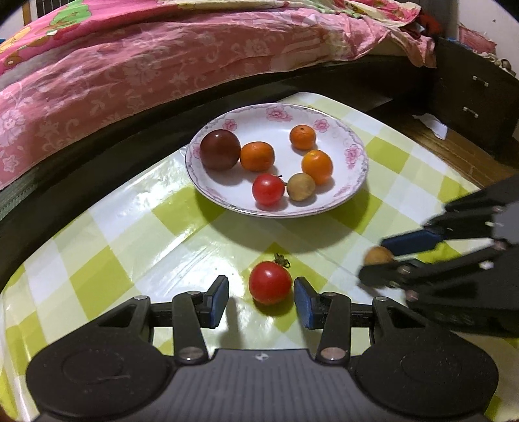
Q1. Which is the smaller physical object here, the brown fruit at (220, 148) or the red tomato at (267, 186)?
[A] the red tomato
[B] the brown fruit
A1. A

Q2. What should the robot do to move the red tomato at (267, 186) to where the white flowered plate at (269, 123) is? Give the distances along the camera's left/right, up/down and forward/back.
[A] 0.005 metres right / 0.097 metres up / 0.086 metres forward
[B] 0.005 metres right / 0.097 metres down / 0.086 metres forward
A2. A

